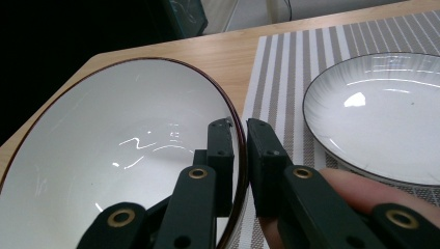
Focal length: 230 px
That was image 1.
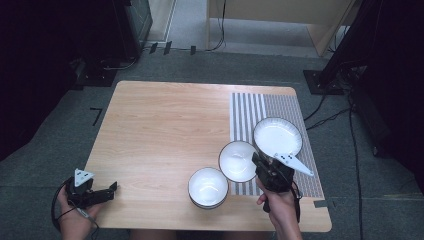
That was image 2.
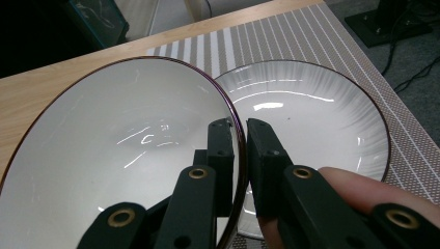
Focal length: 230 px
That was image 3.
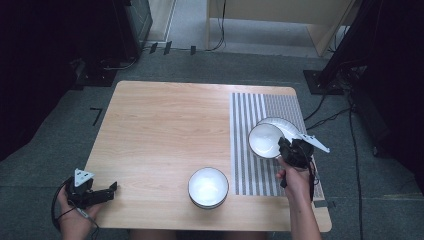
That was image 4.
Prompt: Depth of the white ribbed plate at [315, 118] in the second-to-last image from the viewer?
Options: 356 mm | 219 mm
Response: 219 mm

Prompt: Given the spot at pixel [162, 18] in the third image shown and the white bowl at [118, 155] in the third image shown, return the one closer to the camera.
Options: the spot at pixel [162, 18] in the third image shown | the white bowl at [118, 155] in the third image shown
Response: the white bowl at [118, 155] in the third image shown

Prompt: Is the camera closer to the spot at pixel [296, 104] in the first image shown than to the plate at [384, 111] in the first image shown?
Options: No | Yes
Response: No

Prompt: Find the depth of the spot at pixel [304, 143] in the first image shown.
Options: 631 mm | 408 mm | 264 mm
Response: 264 mm

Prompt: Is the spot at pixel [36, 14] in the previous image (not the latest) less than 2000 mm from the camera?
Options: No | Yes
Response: Yes

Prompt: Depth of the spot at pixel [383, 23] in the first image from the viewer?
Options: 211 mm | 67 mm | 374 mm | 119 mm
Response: 374 mm

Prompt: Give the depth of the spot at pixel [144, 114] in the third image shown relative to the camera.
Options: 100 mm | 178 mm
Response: 178 mm

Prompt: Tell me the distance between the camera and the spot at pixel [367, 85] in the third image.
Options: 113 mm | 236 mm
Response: 236 mm

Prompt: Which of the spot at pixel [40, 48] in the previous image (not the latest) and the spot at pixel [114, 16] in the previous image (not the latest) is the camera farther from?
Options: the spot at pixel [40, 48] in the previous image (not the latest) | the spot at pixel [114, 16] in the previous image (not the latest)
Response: the spot at pixel [114, 16] in the previous image (not the latest)

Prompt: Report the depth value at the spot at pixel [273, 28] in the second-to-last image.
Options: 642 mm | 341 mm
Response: 341 mm

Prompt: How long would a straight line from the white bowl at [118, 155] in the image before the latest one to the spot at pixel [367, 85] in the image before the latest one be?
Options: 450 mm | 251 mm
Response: 251 mm

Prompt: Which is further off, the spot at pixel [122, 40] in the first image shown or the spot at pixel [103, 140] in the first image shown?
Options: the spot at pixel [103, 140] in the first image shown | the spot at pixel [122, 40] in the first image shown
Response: the spot at pixel [122, 40] in the first image shown

